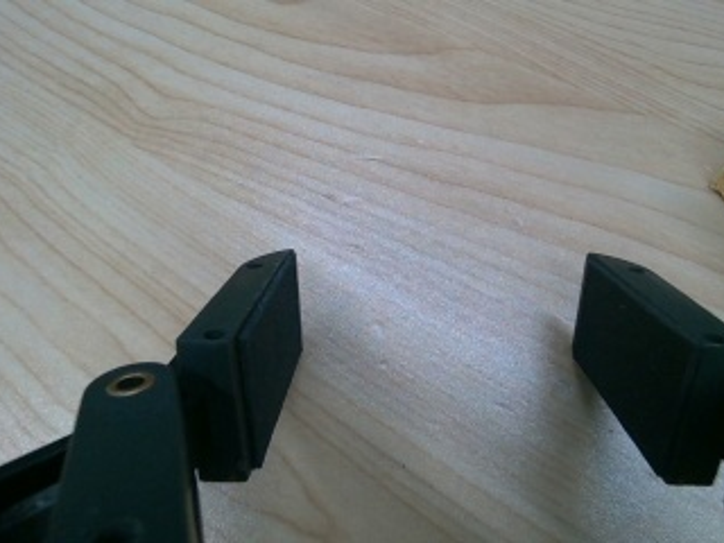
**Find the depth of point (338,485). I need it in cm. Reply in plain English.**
From the viewpoint of this photo, point (338,485) is 9.6 cm away.

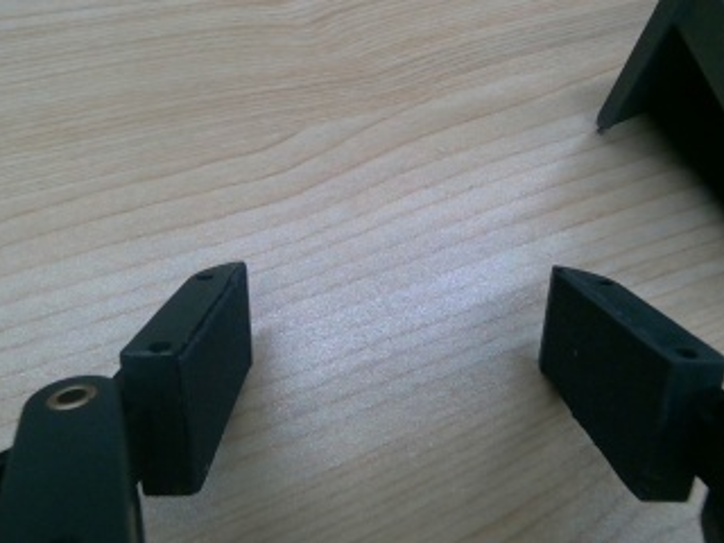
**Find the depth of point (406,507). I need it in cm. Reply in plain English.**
From the viewpoint of this photo, point (406,507) is 9.6 cm away.

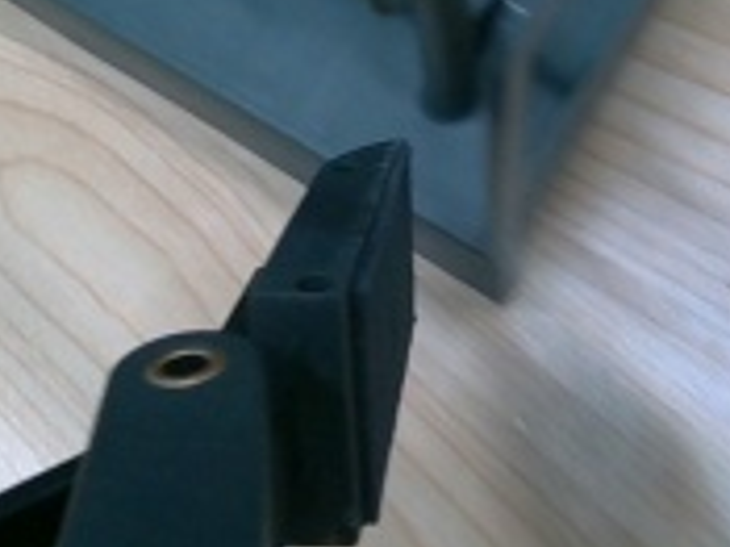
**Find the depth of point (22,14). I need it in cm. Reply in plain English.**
From the viewpoint of this photo, point (22,14) is 17.8 cm away.

